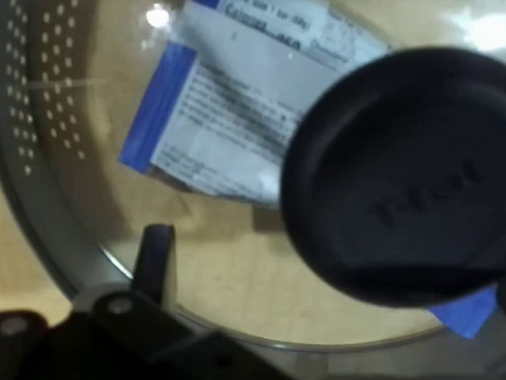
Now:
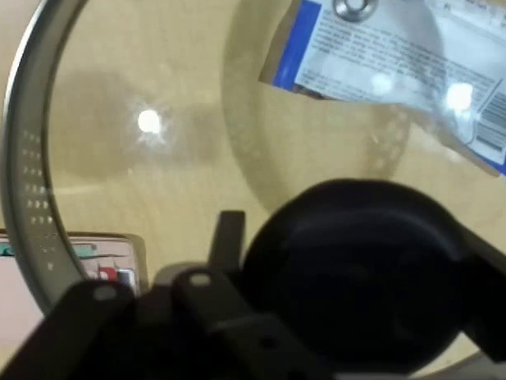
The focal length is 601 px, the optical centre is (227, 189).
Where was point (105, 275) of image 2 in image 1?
out of view
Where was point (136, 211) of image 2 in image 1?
out of view
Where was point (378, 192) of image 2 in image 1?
moved
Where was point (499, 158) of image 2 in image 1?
hidden
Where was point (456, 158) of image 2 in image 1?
hidden
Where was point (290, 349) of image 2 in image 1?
on the gripper
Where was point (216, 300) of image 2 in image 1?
on the gripper
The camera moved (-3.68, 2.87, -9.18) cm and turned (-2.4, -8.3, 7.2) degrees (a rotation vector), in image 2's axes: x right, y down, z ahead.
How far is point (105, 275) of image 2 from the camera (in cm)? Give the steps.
Match in image 1: out of view, so can't triangulate
Estimated depth: about 33.4 cm
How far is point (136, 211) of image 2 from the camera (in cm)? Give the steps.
Match in image 1: out of view, so can't triangulate
Estimated depth: about 32.7 cm
